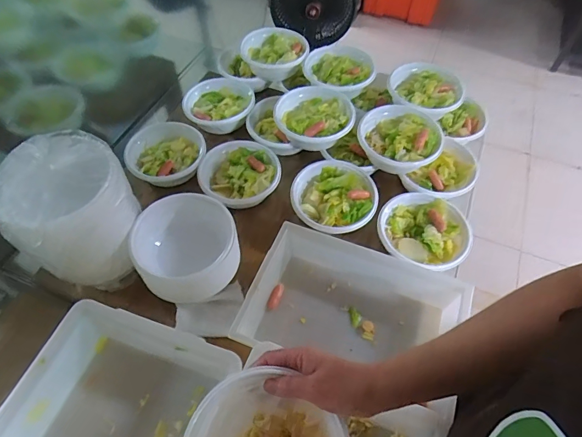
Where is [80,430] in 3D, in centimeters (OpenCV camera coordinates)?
(-30.5, 30.7, 57.4)

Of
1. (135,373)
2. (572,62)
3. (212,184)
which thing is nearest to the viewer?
(135,373)

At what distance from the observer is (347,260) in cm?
70.4

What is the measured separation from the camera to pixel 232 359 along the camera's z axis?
575mm

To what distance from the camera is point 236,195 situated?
2.615ft

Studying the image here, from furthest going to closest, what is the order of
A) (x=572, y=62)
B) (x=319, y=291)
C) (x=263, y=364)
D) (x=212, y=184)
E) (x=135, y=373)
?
(x=572, y=62) > (x=212, y=184) > (x=319, y=291) > (x=135, y=373) > (x=263, y=364)

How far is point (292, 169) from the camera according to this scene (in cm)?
93.4

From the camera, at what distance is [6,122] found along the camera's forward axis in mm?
881

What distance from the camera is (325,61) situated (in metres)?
0.916

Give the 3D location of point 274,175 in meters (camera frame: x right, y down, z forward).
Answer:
(-0.033, -0.087, 0.808)

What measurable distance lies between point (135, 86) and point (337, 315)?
71.9 centimetres

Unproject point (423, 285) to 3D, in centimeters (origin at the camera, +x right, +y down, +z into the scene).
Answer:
(22.8, 11.6, 68.2)

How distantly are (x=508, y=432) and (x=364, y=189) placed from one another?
57.3cm

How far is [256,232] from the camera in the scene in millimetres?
802

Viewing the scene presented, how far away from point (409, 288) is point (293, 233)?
22.7 centimetres

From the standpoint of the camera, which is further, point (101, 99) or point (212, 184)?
point (101, 99)

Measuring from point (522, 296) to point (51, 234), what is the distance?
0.577 meters

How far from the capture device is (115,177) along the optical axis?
0.582 m

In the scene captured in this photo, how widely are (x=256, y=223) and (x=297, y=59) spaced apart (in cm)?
38.0

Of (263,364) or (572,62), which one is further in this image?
(572,62)

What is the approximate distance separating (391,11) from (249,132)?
59.79 inches

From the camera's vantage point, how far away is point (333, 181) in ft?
2.640

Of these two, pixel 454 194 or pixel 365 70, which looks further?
pixel 365 70
